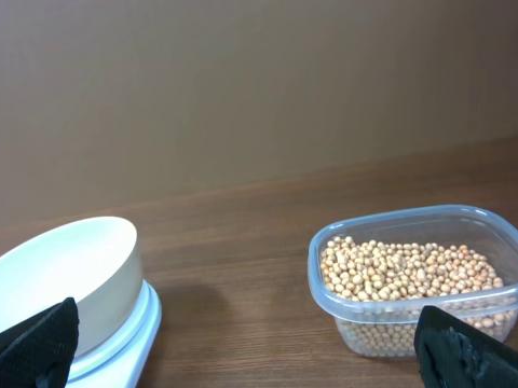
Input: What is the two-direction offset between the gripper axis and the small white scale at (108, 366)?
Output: 122 millimetres left, then 192 millimetres down.
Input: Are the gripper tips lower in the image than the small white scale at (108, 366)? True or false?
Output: False.
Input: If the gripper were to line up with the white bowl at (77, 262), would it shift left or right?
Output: Left.
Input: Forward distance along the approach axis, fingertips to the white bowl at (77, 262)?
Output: 255 millimetres.
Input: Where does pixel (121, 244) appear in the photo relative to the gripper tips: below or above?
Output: Above.
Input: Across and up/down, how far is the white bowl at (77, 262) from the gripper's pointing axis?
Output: 196 millimetres left, then 165 millimetres down.
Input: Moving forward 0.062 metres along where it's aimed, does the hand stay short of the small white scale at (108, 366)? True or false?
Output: True.
